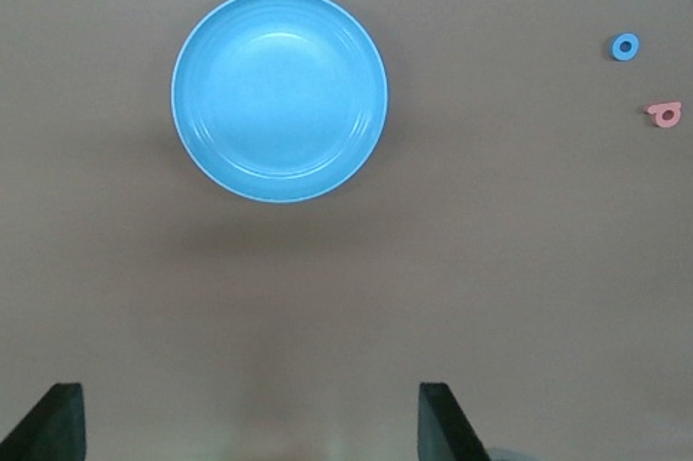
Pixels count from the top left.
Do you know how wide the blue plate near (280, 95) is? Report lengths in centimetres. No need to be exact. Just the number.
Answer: 20
